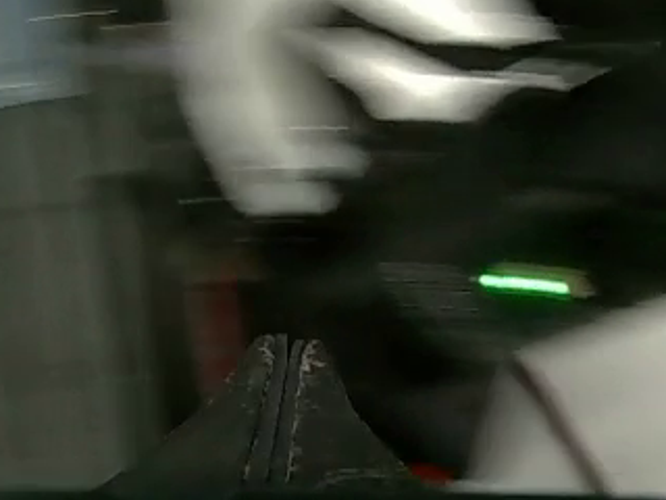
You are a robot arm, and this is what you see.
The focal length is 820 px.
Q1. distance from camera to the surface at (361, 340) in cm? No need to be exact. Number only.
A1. 19

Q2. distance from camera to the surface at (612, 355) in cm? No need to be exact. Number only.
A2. 41

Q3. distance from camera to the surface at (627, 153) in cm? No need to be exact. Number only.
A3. 14

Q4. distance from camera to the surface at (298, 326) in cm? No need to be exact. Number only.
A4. 20

